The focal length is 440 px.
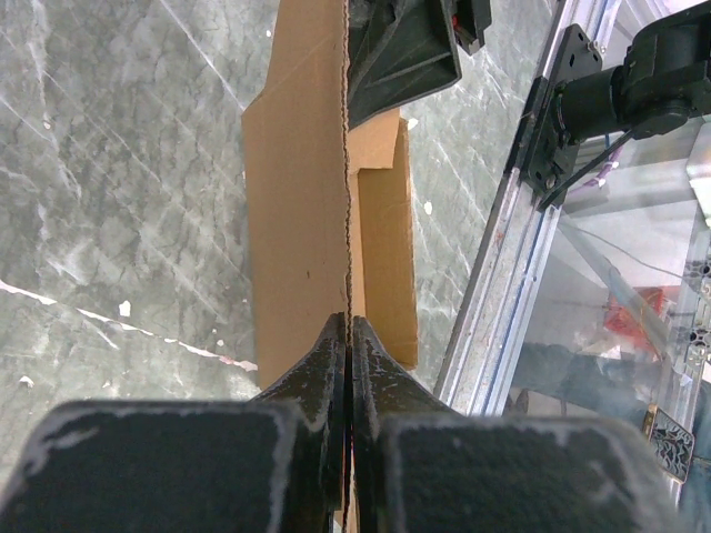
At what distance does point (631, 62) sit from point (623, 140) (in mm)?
69

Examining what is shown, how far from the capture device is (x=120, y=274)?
24.8cm

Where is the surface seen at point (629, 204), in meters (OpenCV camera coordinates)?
(0.373, -0.088, 0.585)

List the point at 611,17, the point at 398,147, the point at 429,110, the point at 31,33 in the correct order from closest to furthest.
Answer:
the point at 31,33, the point at 398,147, the point at 429,110, the point at 611,17

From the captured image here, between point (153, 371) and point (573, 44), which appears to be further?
point (573, 44)

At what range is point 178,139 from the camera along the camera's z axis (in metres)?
0.263

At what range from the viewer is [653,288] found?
2.057 ft

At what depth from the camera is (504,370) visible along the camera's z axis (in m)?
0.431

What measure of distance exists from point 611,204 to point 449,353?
13.26 inches

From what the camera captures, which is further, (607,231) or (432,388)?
(607,231)

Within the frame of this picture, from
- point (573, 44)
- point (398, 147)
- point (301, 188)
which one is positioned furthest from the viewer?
point (573, 44)

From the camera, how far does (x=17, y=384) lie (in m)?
0.222

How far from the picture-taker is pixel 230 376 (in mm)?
283

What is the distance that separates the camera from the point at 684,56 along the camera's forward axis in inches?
13.56

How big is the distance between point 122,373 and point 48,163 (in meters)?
0.121

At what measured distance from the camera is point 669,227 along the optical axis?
0.656 m

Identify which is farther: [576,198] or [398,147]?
[576,198]

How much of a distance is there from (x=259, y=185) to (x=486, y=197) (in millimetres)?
245

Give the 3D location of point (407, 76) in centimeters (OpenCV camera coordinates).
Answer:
(3.0, -10.9, 24.5)

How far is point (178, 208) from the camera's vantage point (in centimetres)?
26.4

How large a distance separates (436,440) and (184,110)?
10.86 inches

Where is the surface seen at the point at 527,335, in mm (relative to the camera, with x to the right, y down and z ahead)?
(182, 70, 457)

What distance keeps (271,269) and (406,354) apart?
0.126 m
